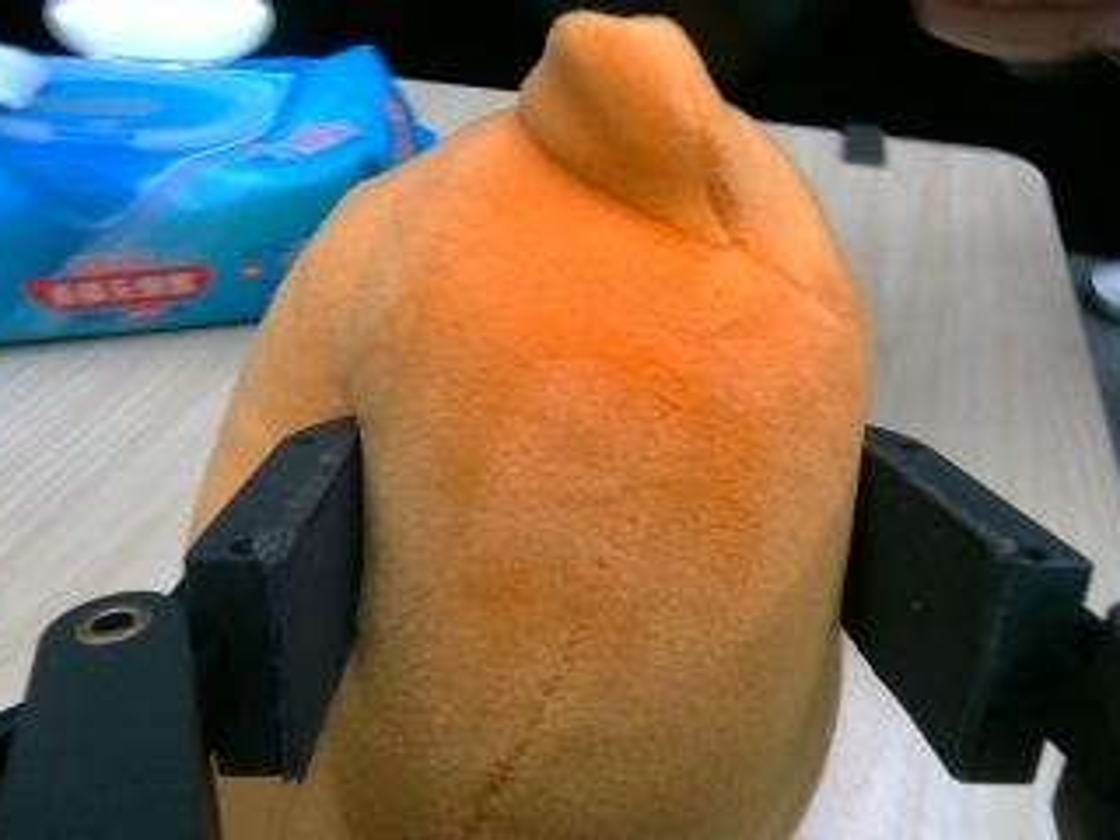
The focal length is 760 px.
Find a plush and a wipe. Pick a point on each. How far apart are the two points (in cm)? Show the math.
Plush: at (568, 306), depth ≈ 8.1 cm
Wipe: at (103, 204), depth ≈ 24.3 cm
Offset in the image plane ≈ 15.2 cm
Depth offset = 24.3 - 8.1 = 16.2 cm
Distance = √(offset in the image plane² + depth offset²) = √(15.2² + 16.2²) = 22.2 cm
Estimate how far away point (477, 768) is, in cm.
7.5
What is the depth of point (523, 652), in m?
0.08
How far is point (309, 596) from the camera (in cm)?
7.2
